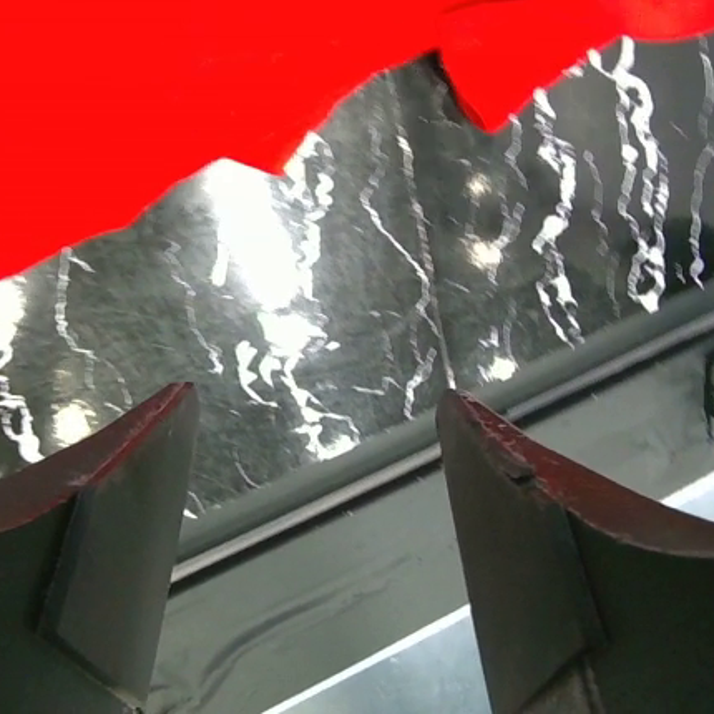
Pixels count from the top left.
Q1. Distance the end effector must still advance to come level with the red cloth at <78, 65>?
A1. Something like 14.6 centimeters.

Q2. hmm, the red cloth at <78, 65>... left of my hand or right?
A2. Left, judging by the image.

